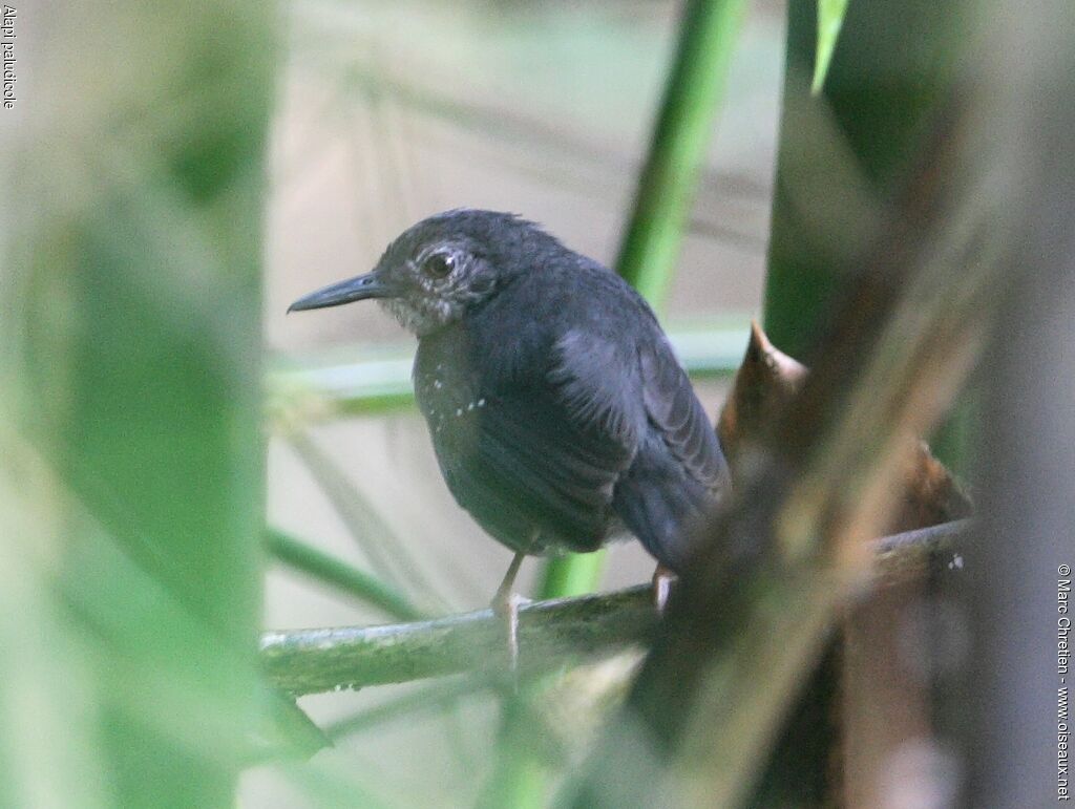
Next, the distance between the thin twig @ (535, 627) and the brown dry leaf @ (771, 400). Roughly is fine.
0.08 m
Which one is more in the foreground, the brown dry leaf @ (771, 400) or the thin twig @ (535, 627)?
The brown dry leaf
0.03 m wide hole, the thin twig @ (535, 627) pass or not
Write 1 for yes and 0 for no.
1
